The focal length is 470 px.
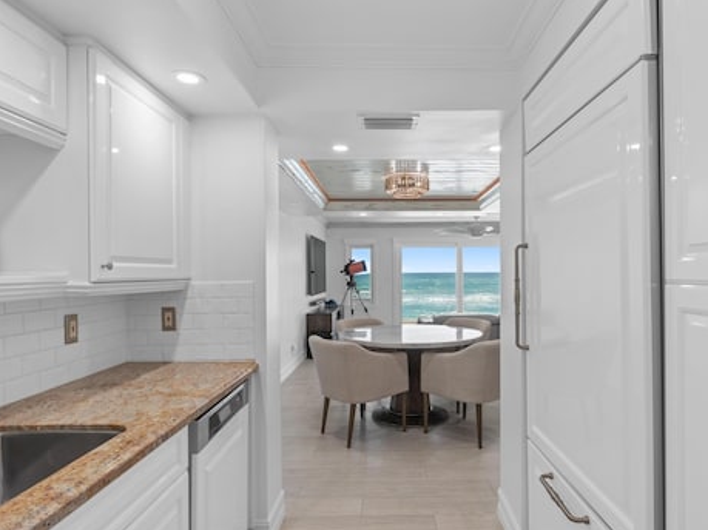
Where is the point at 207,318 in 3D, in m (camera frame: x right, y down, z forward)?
(-0.72, 0.27, 2.38)

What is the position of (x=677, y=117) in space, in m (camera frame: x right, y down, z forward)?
(0.73, -0.33, 1.00)

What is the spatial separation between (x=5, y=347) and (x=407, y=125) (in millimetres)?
1966

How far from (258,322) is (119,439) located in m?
1.07

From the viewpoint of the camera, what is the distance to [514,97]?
7.14ft

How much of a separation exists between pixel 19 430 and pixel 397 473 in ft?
7.51

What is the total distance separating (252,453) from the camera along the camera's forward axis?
233 cm

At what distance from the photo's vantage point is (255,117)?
2402mm

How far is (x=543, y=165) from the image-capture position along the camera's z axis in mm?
1725

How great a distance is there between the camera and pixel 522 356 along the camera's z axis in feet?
6.82

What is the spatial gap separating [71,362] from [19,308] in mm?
348

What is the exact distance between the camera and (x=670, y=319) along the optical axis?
1.04 m

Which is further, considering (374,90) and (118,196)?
(374,90)

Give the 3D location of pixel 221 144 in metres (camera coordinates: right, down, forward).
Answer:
(-0.65, -0.60, 2.41)

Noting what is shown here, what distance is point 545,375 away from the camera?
1.74m

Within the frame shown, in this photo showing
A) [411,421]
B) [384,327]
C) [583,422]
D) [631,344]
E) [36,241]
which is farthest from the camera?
[384,327]

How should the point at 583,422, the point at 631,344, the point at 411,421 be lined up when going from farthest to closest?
the point at 411,421, the point at 583,422, the point at 631,344

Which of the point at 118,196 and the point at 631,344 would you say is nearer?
the point at 631,344

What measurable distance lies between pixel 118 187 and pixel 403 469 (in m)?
2.50

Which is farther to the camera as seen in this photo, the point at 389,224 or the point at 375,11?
the point at 389,224

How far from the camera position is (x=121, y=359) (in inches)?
93.5

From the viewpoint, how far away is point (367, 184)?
5787 millimetres

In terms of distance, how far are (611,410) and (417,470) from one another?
2186 mm
